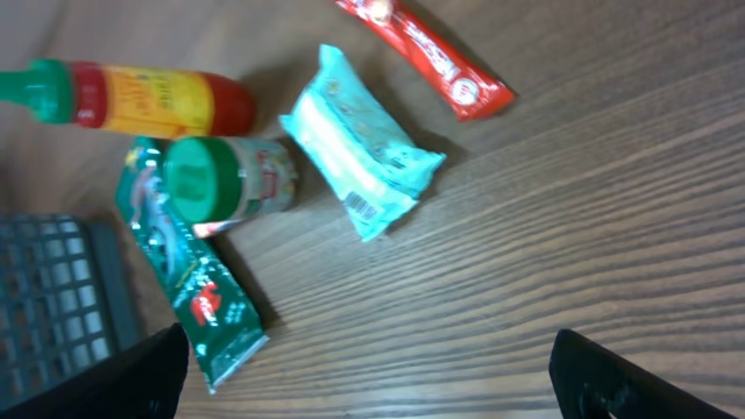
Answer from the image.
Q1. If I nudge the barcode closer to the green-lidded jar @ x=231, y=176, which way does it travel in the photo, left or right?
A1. Left

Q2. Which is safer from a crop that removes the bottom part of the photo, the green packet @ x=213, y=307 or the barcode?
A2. The barcode

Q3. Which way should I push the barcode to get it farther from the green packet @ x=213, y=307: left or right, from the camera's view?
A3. Right

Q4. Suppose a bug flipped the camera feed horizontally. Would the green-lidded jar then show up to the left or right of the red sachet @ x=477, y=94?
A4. Right

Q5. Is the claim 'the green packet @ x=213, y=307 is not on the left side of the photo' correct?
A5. No

